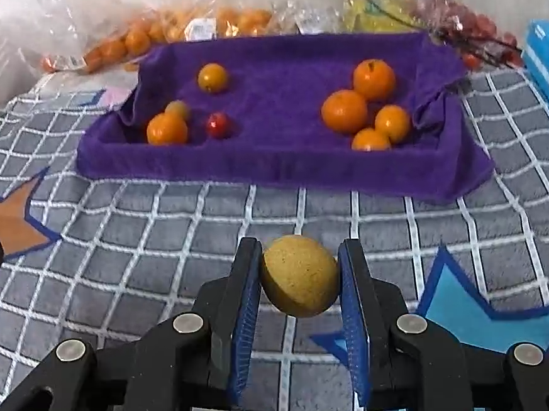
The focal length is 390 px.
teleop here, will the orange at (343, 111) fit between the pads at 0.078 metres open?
Yes.
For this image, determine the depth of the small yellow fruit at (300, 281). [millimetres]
101 millimetres.
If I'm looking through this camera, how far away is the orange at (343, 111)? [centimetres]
34.2 centimetres.
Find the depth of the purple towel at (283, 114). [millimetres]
390 millimetres.
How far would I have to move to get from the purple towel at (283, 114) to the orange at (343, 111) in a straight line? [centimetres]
7.3 centimetres.
